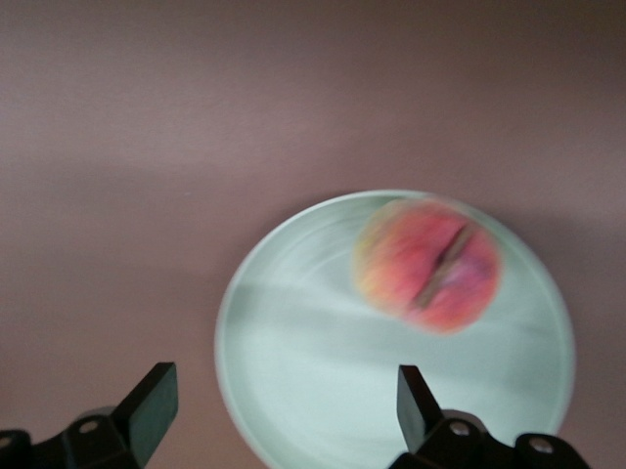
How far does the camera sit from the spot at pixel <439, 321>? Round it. I'd say 21 centimetres.
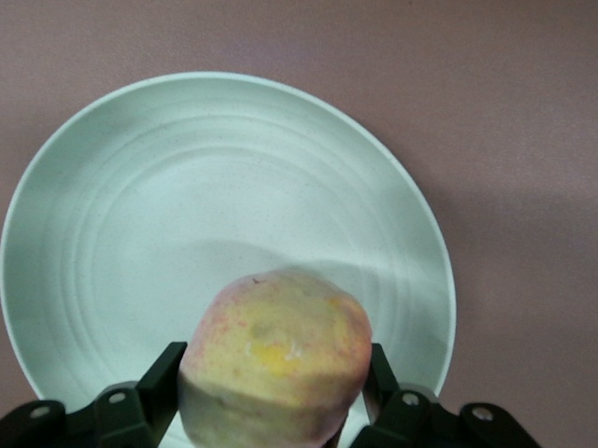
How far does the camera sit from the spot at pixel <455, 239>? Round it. I'd say 18 centimetres.
